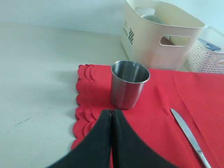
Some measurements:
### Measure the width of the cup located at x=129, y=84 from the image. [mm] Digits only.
62

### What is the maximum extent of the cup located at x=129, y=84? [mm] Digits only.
96

